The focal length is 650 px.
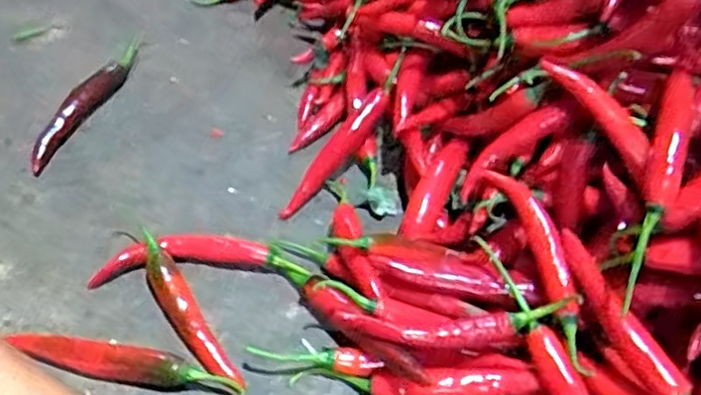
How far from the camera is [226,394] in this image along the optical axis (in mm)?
399

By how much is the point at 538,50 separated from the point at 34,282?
14.83 inches

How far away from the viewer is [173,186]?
49.9 centimetres

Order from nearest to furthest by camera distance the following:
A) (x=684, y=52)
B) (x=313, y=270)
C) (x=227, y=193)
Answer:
(x=684, y=52)
(x=313, y=270)
(x=227, y=193)

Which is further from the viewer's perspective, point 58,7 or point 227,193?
point 58,7

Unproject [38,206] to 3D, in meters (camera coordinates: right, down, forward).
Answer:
(-0.234, 0.007, 0.482)

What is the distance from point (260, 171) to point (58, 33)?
25.5cm

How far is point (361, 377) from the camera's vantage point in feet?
1.33

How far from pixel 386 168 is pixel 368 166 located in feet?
0.09

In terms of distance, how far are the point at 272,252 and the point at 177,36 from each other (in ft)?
0.87

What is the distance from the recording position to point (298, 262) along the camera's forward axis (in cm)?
45.3

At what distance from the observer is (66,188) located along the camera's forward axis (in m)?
0.49

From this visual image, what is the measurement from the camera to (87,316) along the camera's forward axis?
0.43 meters

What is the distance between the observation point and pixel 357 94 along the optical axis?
51.6 centimetres

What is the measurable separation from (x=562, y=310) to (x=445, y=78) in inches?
8.03

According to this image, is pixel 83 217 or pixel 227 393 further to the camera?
pixel 83 217

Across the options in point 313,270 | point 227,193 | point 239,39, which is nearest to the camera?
point 313,270

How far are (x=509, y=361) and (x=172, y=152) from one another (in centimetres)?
30.2

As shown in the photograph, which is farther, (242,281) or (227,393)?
(242,281)

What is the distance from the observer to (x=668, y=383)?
1.127ft

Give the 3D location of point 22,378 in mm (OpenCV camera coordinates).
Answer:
(-138, 76, 272)

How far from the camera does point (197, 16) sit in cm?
62.7

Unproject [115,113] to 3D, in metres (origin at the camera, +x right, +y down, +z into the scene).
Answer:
(-0.196, -0.070, 0.537)
